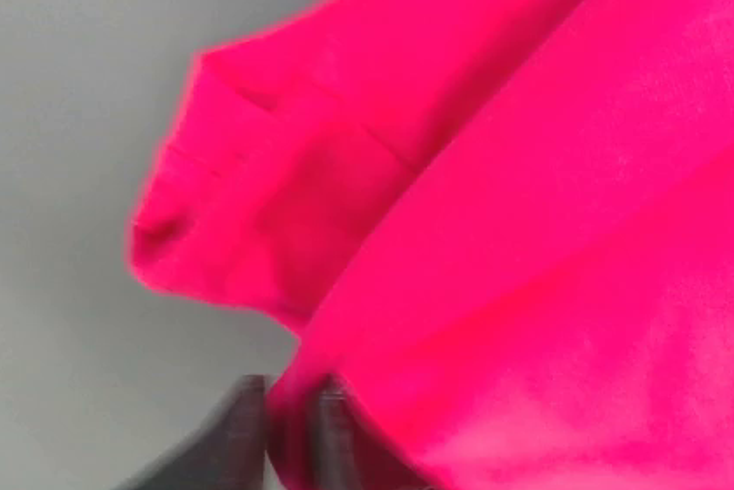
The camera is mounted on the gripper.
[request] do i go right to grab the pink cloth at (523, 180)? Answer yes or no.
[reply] yes
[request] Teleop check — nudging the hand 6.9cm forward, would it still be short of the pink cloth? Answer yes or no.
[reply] no
